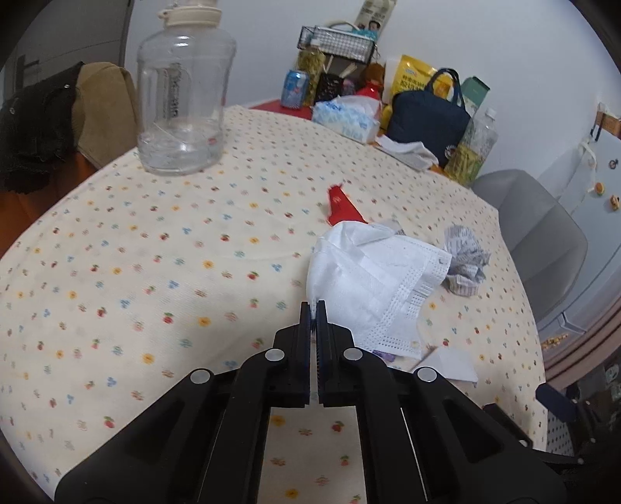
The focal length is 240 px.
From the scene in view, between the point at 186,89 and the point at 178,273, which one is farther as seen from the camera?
the point at 186,89

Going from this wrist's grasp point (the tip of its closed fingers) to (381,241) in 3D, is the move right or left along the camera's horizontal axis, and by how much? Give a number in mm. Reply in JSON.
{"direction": "right", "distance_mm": 47}

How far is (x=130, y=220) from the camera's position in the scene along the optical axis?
0.18 metres

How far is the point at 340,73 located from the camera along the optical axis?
63.0 cm

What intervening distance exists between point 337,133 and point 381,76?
1.529 ft

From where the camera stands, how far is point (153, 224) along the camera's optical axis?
0.611 ft

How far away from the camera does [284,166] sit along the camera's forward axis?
0.31m

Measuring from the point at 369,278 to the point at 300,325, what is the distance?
0.200 feet

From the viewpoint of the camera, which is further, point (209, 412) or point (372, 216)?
point (372, 216)

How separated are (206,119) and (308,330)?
0.26 meters

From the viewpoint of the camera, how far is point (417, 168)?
46.5 centimetres

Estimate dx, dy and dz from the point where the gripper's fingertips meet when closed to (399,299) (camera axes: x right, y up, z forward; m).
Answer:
(0.057, 0.002, 0.012)

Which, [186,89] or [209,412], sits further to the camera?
[186,89]

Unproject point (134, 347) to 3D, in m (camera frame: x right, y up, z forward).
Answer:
(-0.112, -0.064, 0.112)

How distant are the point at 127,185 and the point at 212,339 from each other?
0.21 metres

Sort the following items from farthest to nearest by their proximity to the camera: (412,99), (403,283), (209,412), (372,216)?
(412,99), (372,216), (403,283), (209,412)

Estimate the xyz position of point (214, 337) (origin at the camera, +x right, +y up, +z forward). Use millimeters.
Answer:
(-61, -57, 137)

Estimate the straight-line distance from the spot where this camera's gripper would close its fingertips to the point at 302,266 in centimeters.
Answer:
7.1

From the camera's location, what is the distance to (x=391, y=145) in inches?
21.03

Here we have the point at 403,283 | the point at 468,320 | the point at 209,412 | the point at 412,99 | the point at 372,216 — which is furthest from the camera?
the point at 412,99

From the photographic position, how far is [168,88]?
0.572 ft

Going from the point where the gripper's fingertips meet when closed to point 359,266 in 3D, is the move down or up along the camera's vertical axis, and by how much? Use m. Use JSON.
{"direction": "up", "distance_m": 0.024}

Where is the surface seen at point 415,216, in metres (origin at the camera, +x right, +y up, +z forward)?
(0.148, 0.045, 0.312)

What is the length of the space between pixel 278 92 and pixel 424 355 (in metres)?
1.01

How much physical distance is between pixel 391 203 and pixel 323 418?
280 millimetres

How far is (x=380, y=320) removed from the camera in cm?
13.7

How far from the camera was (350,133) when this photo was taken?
46.0 centimetres
